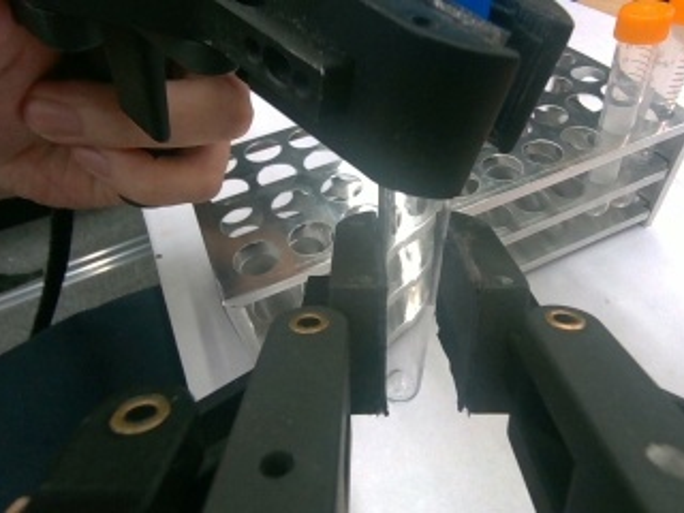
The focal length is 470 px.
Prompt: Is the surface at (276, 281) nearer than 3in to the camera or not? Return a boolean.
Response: false

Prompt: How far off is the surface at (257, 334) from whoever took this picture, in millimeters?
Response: 196

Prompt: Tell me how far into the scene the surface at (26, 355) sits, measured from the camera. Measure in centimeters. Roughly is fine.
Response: 30

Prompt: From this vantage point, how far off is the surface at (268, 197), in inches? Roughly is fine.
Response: 8

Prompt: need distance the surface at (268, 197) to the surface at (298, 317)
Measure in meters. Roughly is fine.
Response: 0.14

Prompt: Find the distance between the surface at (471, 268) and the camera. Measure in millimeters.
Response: 80

